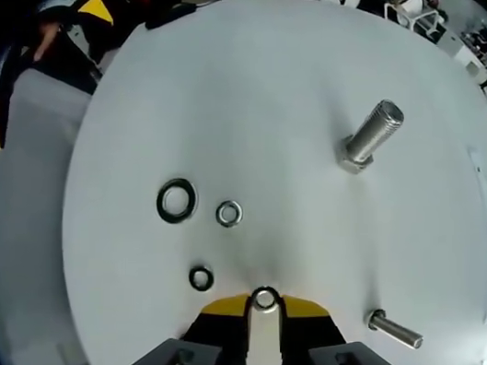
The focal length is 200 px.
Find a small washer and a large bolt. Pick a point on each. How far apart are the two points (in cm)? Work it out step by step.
Small washer: pixel (228, 204), depth: about 13.9 cm
Large bolt: pixel (386, 118), depth: about 8.3 cm
Offset across the image: about 10.4 cm
Depth offset = 13.9 - 8.3 = 5.6 cm
Total distance = sqrt(offset across the image^2 + depth offset^2) = sqrt(10.4^2 + 5.6^2) = 11.8 cm
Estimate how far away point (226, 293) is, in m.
0.127
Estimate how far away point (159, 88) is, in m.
0.166
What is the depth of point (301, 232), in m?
0.135
